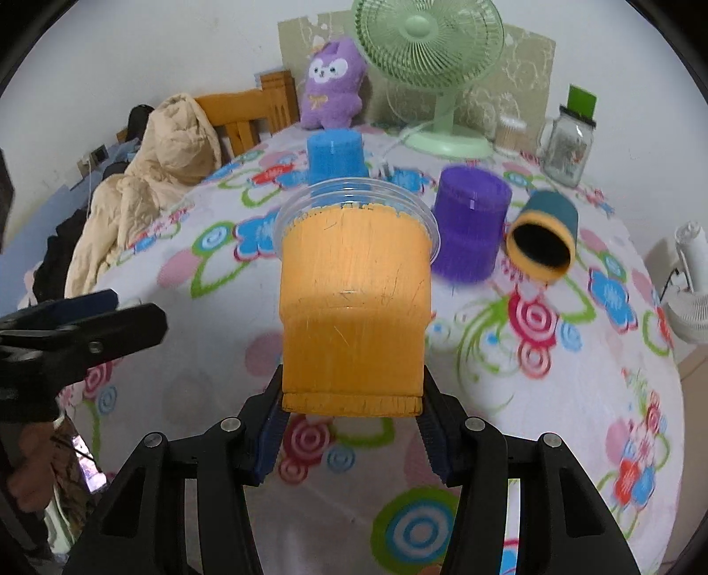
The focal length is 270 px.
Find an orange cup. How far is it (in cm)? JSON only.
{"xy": [354, 310], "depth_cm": 8.3}
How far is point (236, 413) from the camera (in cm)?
15.3
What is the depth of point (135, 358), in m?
0.18
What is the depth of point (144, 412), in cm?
15.0
